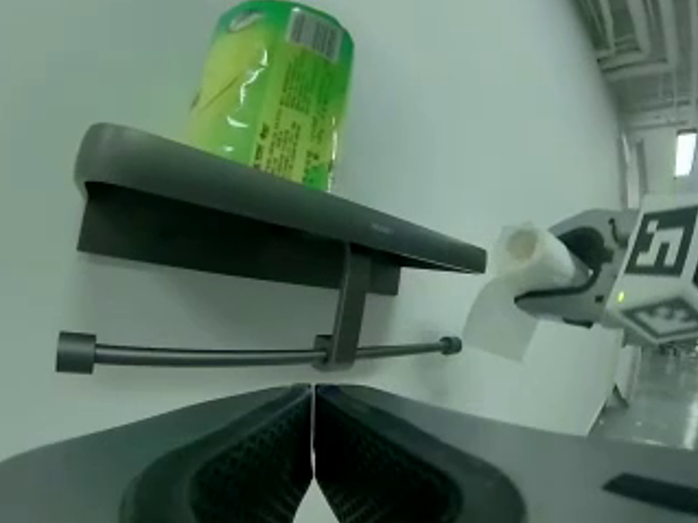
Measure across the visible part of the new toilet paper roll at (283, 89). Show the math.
True size ≈ 7.7 cm
Edge pixels: (204, 67), (345, 108)
Apparent size = √((345 - 204)² + (108 - 67)²) = 147 px
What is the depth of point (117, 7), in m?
0.176
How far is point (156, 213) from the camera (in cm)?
19.6
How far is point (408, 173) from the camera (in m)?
0.334
